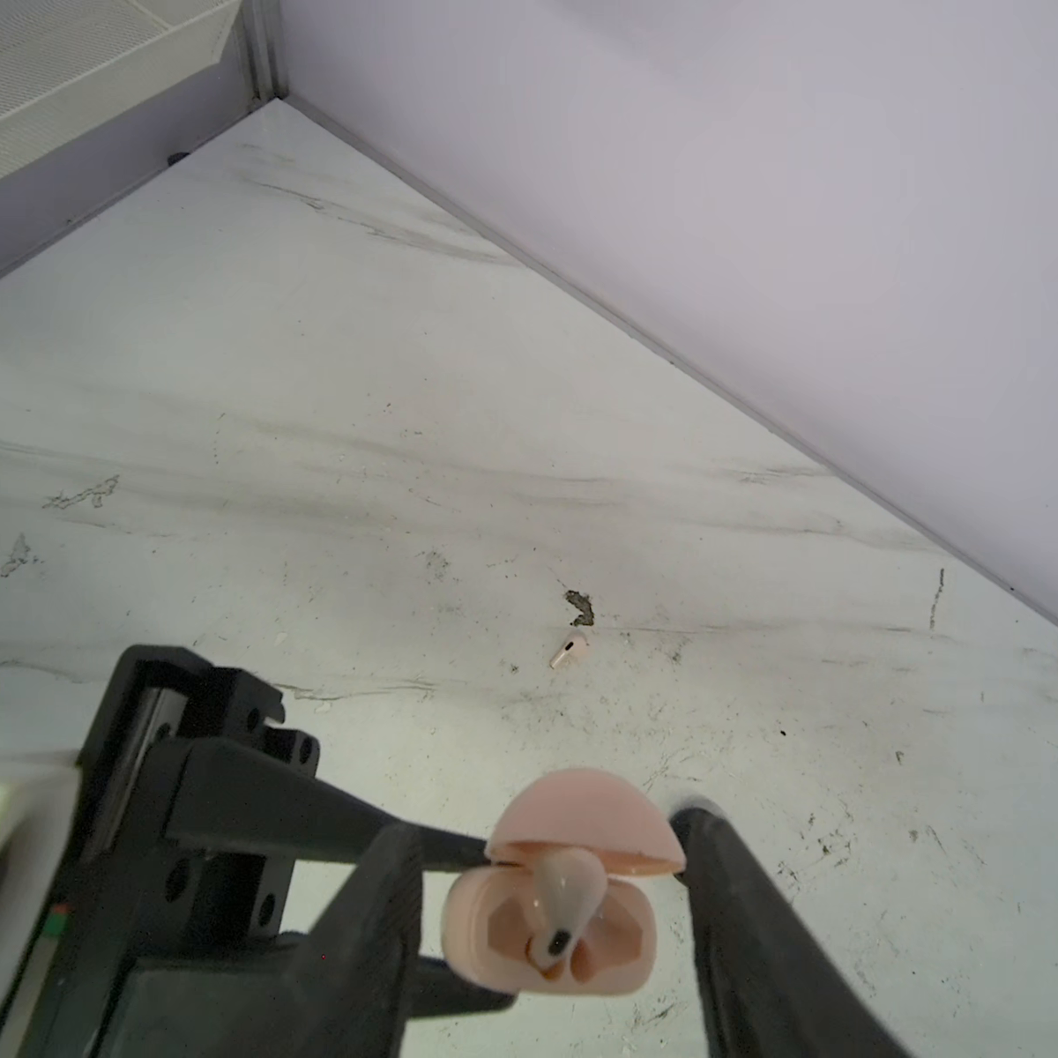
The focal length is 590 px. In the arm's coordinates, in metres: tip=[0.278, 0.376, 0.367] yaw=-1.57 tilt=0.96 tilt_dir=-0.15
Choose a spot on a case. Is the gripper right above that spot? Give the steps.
Case: pixel (476, 934)
Spot straight below the gripper: (517, 853)
Error right in the picture ≈ -0.008 m
Error up in the picture ≈ -0.013 m
Picture right, in the arm's axes = (cos(yaw), sin(yaw)) = (cos(-1.57), sin(-1.57)) = (0.001, -1.000)
Picture up, in the arm's axes = (-sin(yaw), cos(yaw)) = (1.000, 0.001)
Move = error right * picture right + error up * picture up = -0.008 * (0.001, -1.000) + (-0.013) * (1.000, 0.001) = (-0.013, 0.008) m
Goal = tip + move = (0.278, 0.376) + (-0.013, 0.008) = (0.265, 0.384) m
Length of the move = sqrt((-0.013)^2 + 0.008^2) = 0.015 m
Lined up (within 0.02 m)? 0.015 < 0.02, so yes
